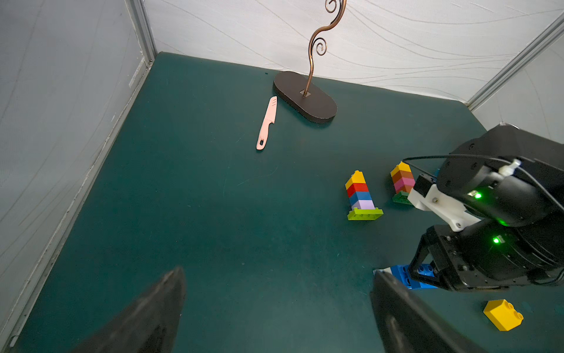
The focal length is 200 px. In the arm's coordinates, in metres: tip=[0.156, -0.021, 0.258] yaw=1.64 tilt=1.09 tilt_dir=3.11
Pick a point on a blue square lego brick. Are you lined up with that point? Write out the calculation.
Blue square lego brick: at (361, 195)
Going straight down, the gripper lands at: (247, 307)
Error right in the image ≈ 0.217 m
Error up in the image ≈ 0.182 m
Image right, in the arm's axes = (cos(yaw), sin(yaw)) = (cos(1.64), sin(1.64)) = (-0.069, 0.998)
Image up, in the arm's axes = (-sin(yaw), cos(yaw)) = (-0.998, -0.069)
Move = error right × image right + error up × image up = 0.217 × (-0.069, 0.998) + 0.182 × (-0.998, -0.069) = (-0.197, 0.204) m
Goal = tip + move = (0.156, -0.021) + (-0.197, 0.204) = (-0.041, 0.183) m
Length of the move = √((-0.197)² + 0.204²) = 0.284 m
Lined up (within 0.02 m)? 0.284 ≥ 0.02, so no
